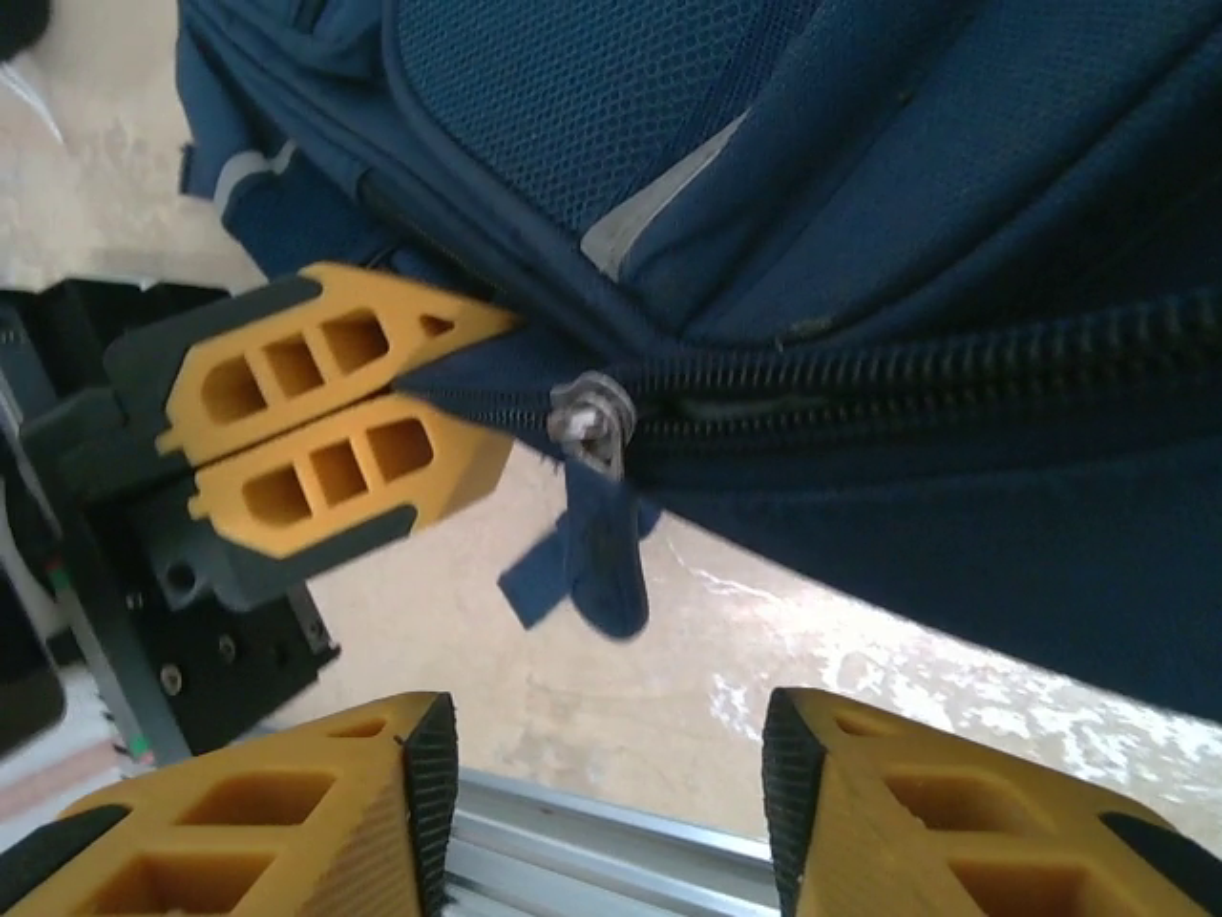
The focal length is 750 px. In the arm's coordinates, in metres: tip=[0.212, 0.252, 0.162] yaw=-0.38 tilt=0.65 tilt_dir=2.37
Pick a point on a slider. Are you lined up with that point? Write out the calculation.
Slider: pixel (589, 415)
Spot straight below the gripper: (920, 471)
Gap right in the picture ≈ -0.007 m
Gap up in the picture ≈ 0.037 m
Picture right, in the arm's axes = (cos(yaw), sin(yaw)) = (cos(-0.38), sin(-0.38)) = (0.929, -0.371)
Picture up, in the arm's axes = (-sin(yaw), cos(yaw)) = (0.371, 0.929)
Move = gap right × picture right + gap up × picture up = -0.007 × (0.929, -0.371) + 0.037 × (0.371, 0.929) = (0.007, 0.037) m
Goal = tip + move = (0.212, 0.252) + (0.007, 0.037) = (0.219, 0.289) m
Length of the move = √(0.007² + 0.037²) = 0.038 m
Lined up (within 0.02 m)? 0.038 ≥ 0.02, so no
